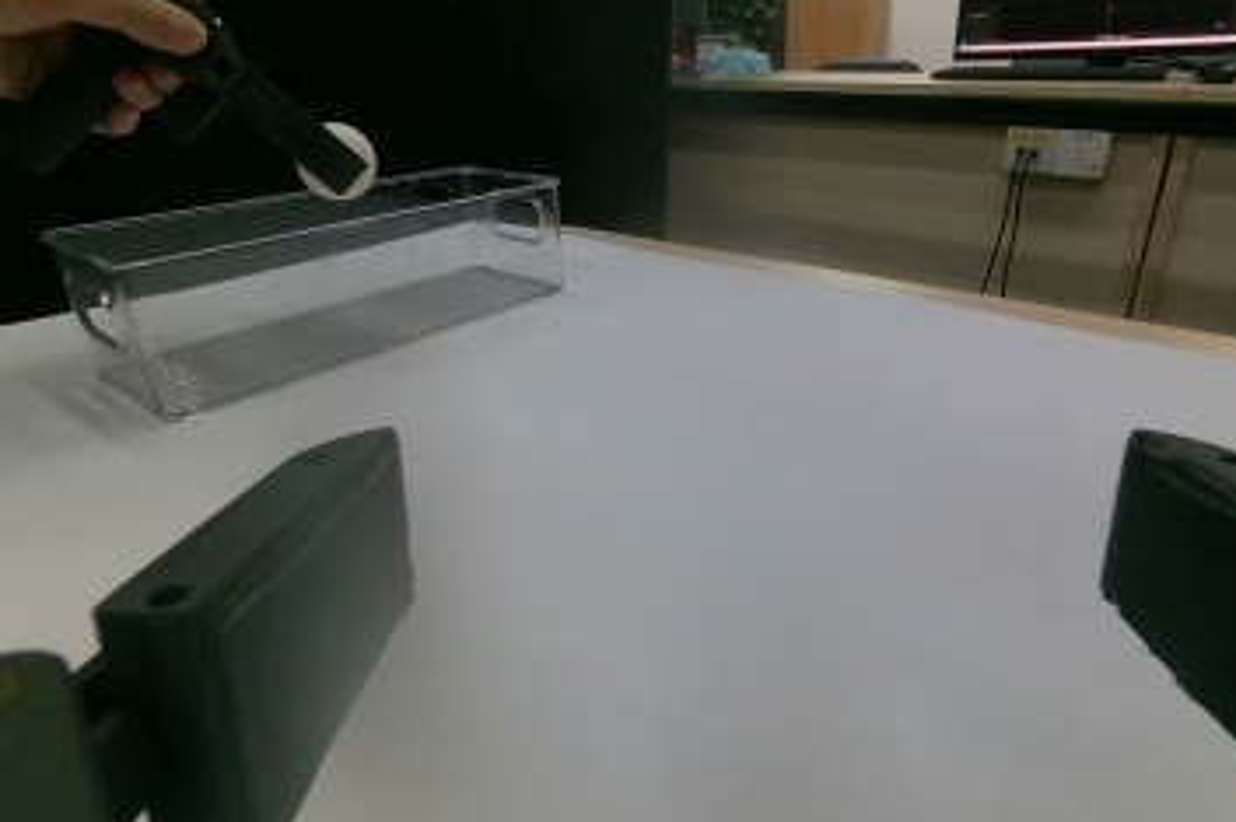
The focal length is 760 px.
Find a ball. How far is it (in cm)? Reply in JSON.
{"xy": [358, 145], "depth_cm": 39.9}
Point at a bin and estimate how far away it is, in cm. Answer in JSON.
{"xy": [299, 278], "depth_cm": 36.7}
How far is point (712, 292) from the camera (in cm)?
49.9
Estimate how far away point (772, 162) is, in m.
1.739
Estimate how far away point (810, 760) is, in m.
0.179
